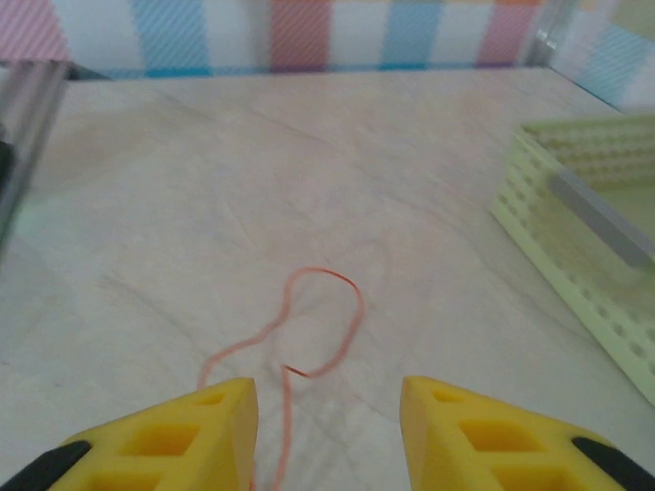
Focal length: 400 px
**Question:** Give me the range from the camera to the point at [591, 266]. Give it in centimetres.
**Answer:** 25.9 centimetres

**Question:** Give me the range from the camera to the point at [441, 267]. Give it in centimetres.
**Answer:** 30.9 centimetres

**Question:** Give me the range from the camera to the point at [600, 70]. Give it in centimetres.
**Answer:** 60.0 centimetres

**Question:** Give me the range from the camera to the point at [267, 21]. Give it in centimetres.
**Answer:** 54.9 centimetres

